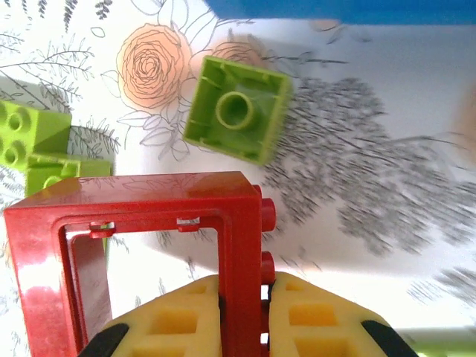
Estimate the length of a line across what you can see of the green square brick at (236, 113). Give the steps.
Physical size: about 3.1 cm
Endpoints: (225, 154), (250, 66)
Size in the image = sqrt((250 - 225)^2 + (154 - 66)^2) = 91 px
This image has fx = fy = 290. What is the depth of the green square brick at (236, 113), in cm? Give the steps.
Distance = focal length * physical size / size in the image = 290 * 3.1 / 91 = 9.9 cm
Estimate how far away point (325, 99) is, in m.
0.114
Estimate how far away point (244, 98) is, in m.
0.101
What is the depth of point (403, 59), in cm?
10.5
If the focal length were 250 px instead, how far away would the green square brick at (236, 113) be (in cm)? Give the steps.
Distance = focal length * physical size / size in the image = 250 * 3.1 / 91 = 8.5 cm
